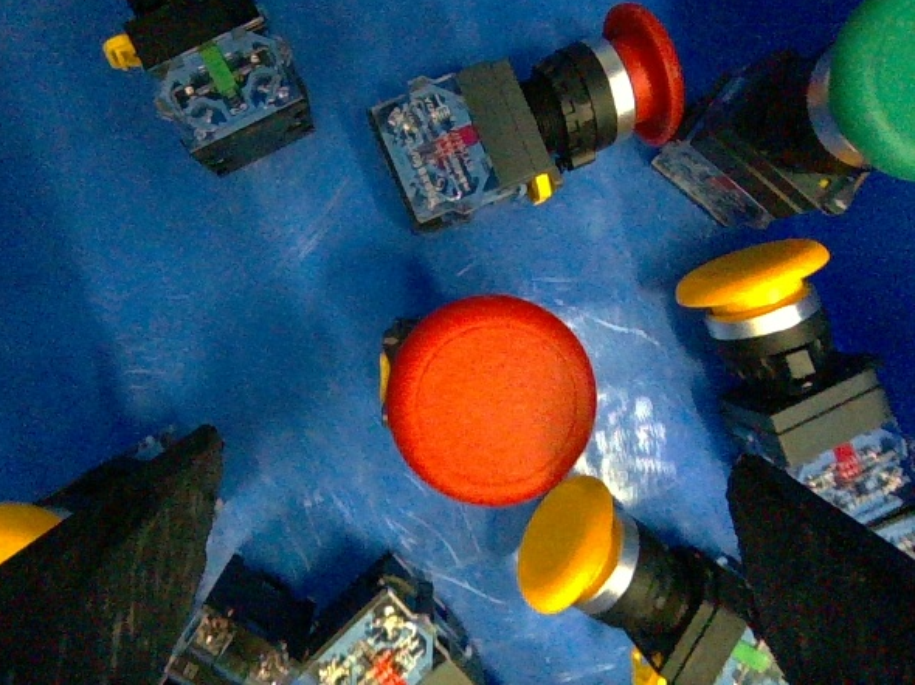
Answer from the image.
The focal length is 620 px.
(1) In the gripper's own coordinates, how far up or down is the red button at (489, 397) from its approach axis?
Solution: 0.005 metres up
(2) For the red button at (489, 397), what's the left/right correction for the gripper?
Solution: 0.003 metres to the right
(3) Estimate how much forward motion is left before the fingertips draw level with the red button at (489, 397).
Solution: 0.008 metres
